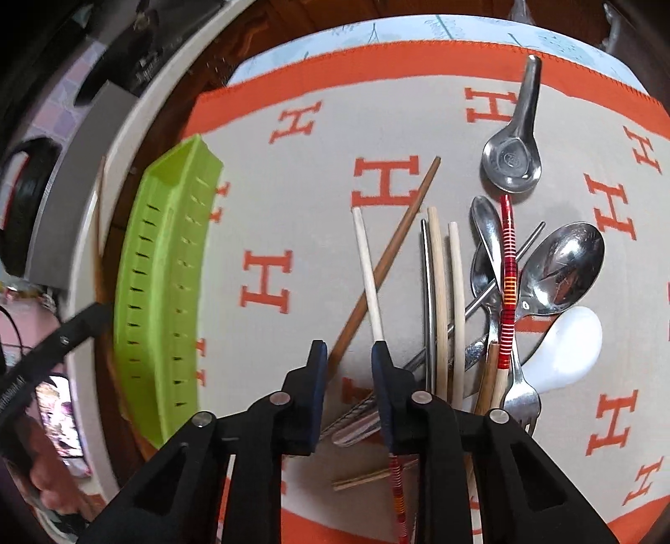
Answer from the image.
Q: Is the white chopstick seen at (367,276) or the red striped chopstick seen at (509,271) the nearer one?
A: The red striped chopstick is nearer the lens.
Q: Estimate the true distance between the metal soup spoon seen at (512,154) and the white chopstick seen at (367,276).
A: My estimate is 12.8 centimeters.
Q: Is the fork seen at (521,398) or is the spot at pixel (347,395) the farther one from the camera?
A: The farther one is the spot at pixel (347,395).
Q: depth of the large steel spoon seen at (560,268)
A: 10.0 centimeters or so.
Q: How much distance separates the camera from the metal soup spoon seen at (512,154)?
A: Approximately 12.5 centimeters.
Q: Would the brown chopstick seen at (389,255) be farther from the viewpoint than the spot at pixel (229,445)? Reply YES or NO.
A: YES.
